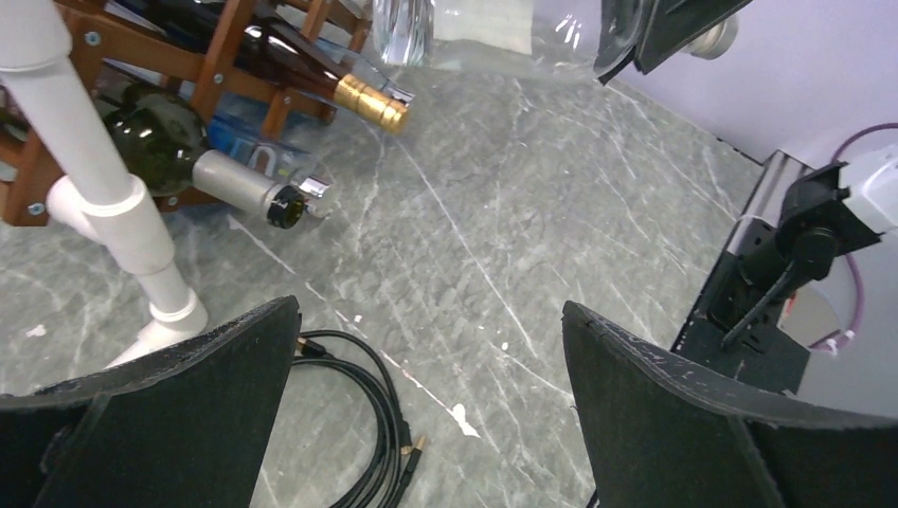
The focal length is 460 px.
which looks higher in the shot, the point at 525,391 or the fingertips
In the shot, the fingertips appear higher than the point at 525,391.
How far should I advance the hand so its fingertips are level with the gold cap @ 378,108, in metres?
Moving straight along its axis, the tool tip reaches the level of the gold cap @ 378,108 after 0.274 m.
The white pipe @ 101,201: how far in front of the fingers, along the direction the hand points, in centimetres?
Along where the gripper points, the separation between its tips and the white pipe @ 101,201 is 9.6 cm.
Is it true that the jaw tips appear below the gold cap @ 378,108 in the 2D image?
Yes.
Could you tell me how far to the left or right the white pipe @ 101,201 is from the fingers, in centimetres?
Lining my fingers up with the white pipe @ 101,201 takes a sideways move of 18.3 cm left.
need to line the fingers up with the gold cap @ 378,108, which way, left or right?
To line up with the gold cap @ 378,108, the gripper must shift left.
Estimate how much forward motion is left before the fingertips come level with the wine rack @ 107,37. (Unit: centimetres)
The forward offset of the wine rack @ 107,37 from the gripper's fingertips along the approach axis is 18.0 cm.
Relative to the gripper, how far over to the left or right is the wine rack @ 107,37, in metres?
The side offset from the fingertips to the wine rack @ 107,37 works out to 0.192 m left.
